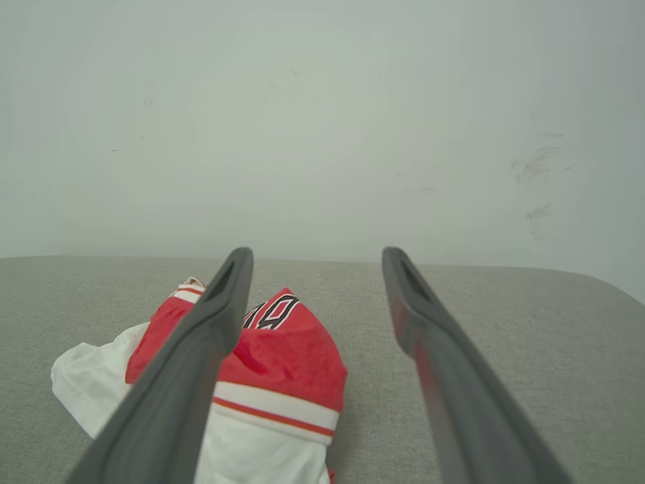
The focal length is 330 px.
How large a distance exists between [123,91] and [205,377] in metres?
0.75

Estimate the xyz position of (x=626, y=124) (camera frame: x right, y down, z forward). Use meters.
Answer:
(0.532, -0.205, 0.560)

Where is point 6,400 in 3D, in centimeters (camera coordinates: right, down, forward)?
(-27.5, 13.8, 26.7)

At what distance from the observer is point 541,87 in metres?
0.55

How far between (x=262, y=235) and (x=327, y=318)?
1.295ft

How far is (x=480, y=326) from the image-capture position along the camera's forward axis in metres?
0.35

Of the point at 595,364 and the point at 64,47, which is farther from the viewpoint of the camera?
the point at 64,47

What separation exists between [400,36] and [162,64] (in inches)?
17.30

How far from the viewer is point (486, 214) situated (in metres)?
0.65

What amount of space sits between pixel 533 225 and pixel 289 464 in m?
0.65

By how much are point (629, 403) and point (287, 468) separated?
10.95 inches

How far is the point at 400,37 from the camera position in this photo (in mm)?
550

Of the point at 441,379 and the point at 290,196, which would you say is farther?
the point at 290,196

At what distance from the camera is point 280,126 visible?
2.050 ft

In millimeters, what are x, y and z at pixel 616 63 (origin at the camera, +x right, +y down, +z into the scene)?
(489, -297, 527)

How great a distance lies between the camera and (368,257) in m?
0.71

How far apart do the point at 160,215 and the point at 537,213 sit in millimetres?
784

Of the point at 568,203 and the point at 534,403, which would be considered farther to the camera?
the point at 568,203

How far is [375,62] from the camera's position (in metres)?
0.57

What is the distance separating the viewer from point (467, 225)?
2.161ft

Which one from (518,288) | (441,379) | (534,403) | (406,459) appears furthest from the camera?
(518,288)

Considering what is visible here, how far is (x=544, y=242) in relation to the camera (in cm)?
65.3

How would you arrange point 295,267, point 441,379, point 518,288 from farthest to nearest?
1. point 295,267
2. point 518,288
3. point 441,379
